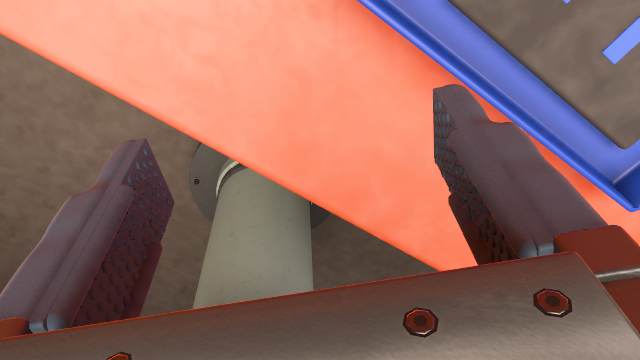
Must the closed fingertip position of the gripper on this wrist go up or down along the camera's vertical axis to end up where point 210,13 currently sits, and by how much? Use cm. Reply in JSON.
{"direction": "up", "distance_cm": 14.8}

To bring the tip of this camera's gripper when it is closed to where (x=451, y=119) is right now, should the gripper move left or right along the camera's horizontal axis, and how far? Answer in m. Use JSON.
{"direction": "right", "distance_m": 0.046}

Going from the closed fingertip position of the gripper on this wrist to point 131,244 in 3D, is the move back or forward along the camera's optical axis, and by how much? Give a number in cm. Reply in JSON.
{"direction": "back", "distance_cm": 2.7}

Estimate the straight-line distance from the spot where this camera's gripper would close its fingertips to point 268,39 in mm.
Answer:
316

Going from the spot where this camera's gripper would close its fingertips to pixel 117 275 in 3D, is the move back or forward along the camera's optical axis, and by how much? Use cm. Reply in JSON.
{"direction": "back", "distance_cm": 3.7}

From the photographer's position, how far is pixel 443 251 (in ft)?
2.018

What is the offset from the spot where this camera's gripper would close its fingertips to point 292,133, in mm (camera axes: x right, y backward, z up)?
(-22, -346, 42)

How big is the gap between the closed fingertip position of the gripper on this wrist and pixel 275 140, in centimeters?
35.4

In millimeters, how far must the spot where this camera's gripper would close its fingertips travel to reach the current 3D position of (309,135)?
351

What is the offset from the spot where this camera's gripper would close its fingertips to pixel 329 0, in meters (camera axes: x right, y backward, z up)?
(0.018, -0.268, 0.160)

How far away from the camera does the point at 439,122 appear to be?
5.54 inches

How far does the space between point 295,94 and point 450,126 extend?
0.360m

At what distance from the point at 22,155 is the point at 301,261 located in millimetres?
968

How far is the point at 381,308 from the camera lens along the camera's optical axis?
2.49 inches

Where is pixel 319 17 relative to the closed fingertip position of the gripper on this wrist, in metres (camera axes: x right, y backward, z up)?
(0.008, -0.276, 0.147)

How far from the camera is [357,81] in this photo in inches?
18.42

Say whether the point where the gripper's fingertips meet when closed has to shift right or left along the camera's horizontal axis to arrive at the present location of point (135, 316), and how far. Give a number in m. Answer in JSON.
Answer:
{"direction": "left", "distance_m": 0.040}

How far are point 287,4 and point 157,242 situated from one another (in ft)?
1.113

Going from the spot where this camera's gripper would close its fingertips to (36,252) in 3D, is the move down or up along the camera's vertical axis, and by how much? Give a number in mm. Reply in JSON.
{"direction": "down", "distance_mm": 28}

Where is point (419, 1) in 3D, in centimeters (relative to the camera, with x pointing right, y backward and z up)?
(9.4, -41.9, 16.9)
